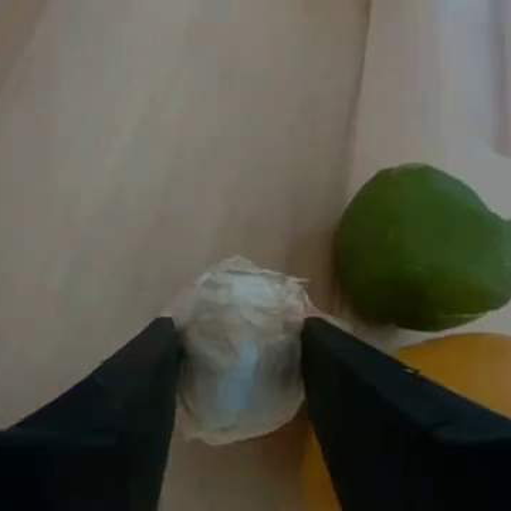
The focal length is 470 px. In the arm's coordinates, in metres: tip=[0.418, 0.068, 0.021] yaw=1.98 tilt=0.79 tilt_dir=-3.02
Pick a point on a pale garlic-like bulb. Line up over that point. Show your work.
Pale garlic-like bulb: pixel (234, 348)
Where the gripper would land: (245, 336)
Error right in the picture ≈ -0.005 m
Error up in the picture ≈ -0.004 m
Picture right, in the arm's axes = (cos(yaw), sin(yaw)) = (cos(1.98), sin(1.98)) = (-0.398, 0.917)
Picture up, in the arm's axes = (-sin(yaw), cos(yaw)) = (-0.917, -0.398)
Move = error right * picture right + error up * picture up = -0.005 * (-0.398, 0.917) + (-0.004) * (-0.917, -0.398) = (0.006, -0.003) m
Target = tip + move = (0.418, 0.068) + (0.006, -0.003) = (0.424, 0.065) m
Distance to move = sqrt(0.006^2 + (-0.003)^2) = 0.007 m
Already lined up (within 0.02 m)? 0.007 < 0.02, so yes
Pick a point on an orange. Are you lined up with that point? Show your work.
Orange: pixel (500, 391)
Where the gripper would land: (245, 336)
Error right in the picture ≈ 0.053 m
Error up in the picture ≈ -0.013 m
Picture right, in the arm's axes = (cos(yaw), sin(yaw)) = (cos(1.98), sin(1.98)) = (-0.398, 0.917)
Picture up, in the arm's axes = (-sin(yaw), cos(yaw)) = (-0.917, -0.398)
Move = error right * picture right + error up * picture up = 0.053 * (-0.398, 0.917) + (-0.013) * (-0.917, -0.398) = (-0.009, 0.054) m
Target = tip + move = (0.418, 0.068) + (-0.009, 0.054) = (0.409, 0.122) m
Distance to move = sqrt((-0.009)^2 + 0.054^2) = 0.055 m
Lined up (within 0.02 m)? 0.055 >= 0.02, so no
